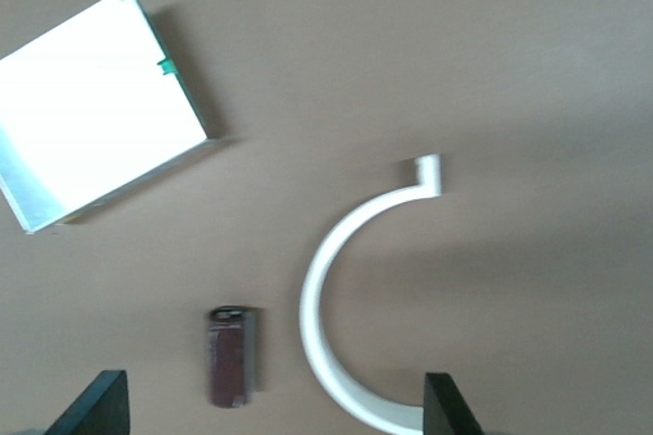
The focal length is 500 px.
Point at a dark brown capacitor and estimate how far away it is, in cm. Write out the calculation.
Pixel: (233, 356)
Edge pixels: (233, 306), (233, 407)
Size in the image = 407 - 306 = 101 px
True size ≈ 6.6 cm
Distance = focal length · true size / size in the image = 500 · 6.6 / 101 = 32.7 cm
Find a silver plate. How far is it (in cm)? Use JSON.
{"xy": [83, 122], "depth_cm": 30.0}
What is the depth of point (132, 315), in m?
0.356
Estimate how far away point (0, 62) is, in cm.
29.8
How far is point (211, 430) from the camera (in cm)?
36.4
